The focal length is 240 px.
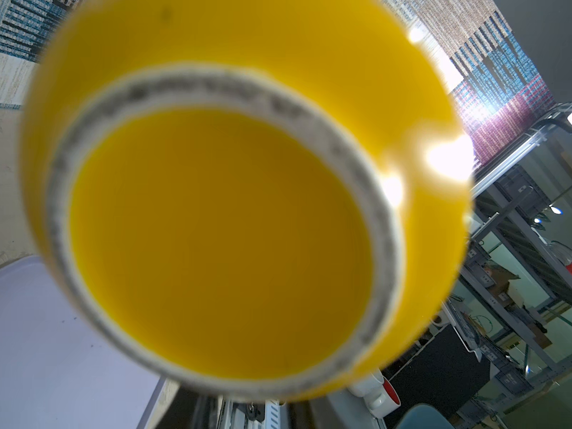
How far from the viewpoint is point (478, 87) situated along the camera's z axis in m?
0.67

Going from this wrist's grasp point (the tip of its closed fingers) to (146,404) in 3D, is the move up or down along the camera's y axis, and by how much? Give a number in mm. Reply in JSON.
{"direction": "down", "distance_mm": 203}

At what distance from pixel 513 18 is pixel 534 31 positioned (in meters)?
0.06

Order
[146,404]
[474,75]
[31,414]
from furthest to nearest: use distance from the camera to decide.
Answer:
1. [474,75]
2. [146,404]
3. [31,414]

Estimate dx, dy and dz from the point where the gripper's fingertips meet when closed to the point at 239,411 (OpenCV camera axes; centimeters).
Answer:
(-7.5, 28.5, 34.3)

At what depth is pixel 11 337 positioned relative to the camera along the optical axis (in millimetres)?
257

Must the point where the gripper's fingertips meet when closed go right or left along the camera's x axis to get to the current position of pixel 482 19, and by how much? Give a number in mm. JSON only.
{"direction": "right", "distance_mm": 475}

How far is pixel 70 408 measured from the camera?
0.26 metres

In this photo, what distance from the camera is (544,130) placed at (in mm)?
680

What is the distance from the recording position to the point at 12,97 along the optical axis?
49.1cm

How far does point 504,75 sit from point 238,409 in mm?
942

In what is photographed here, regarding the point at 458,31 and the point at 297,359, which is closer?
the point at 297,359

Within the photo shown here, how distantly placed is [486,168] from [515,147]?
0.07m

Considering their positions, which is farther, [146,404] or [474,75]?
[474,75]

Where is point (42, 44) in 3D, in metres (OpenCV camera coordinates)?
(-0.554, -0.362, 0.478)

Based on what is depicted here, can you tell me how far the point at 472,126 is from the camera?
70.1cm

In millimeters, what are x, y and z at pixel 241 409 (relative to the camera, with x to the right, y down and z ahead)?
(-83, 334, 444)

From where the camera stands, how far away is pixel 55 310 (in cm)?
30.8

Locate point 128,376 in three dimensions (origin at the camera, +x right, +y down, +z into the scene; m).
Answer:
(-0.228, 0.220, 0.331)

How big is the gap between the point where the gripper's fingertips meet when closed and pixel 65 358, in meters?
0.36

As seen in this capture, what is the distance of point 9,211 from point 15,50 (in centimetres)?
35.7

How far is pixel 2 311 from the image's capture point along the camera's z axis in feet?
0.87

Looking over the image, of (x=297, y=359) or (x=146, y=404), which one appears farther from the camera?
(x=146, y=404)

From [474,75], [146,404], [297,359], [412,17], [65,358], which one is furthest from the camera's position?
[474,75]

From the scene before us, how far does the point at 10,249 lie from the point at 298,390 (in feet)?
1.58

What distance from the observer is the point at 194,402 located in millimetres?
61

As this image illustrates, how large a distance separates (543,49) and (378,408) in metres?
0.99
